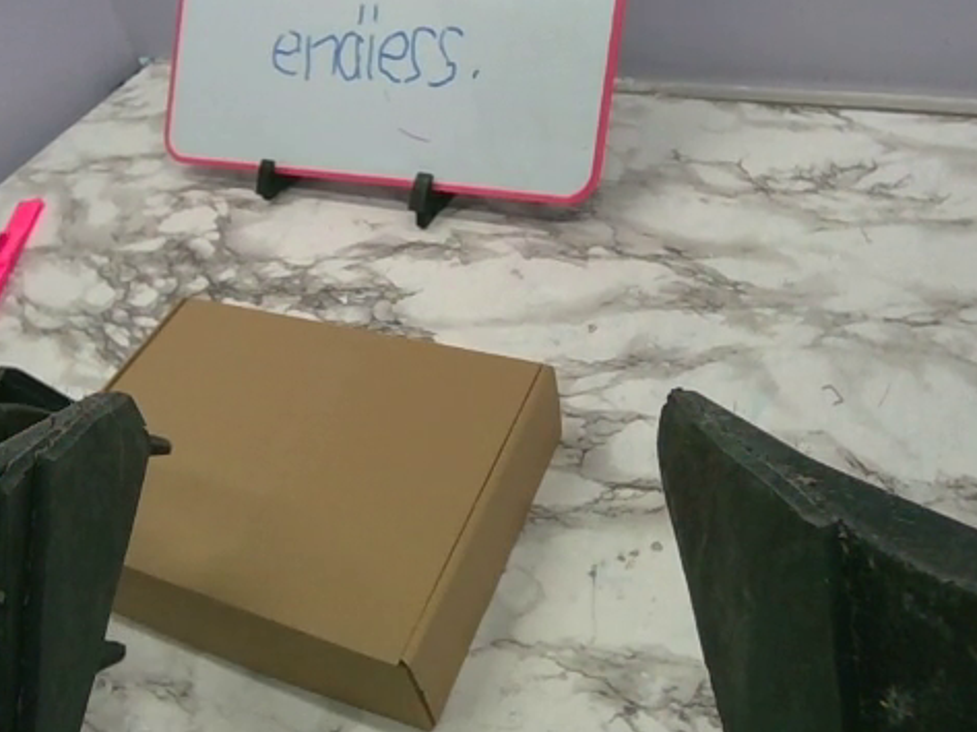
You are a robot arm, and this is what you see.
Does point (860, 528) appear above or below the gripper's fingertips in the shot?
below
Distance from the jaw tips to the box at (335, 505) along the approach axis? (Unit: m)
0.13 metres
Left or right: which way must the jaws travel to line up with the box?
left
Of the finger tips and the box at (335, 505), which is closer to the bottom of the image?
the box at (335, 505)
